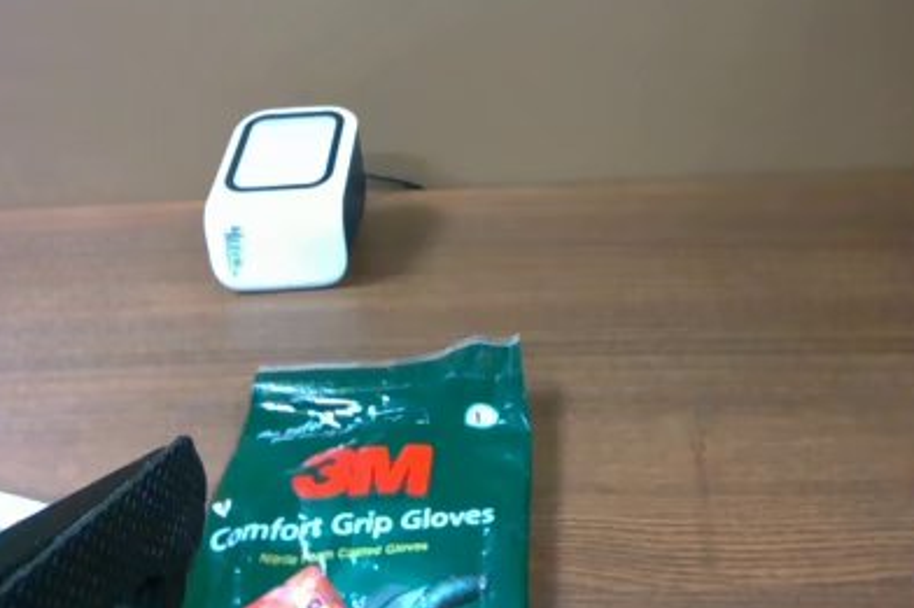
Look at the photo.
### Distance, please: fingertips to the packet seen at <367, 534>.
A) 164 mm B) 231 mm
B

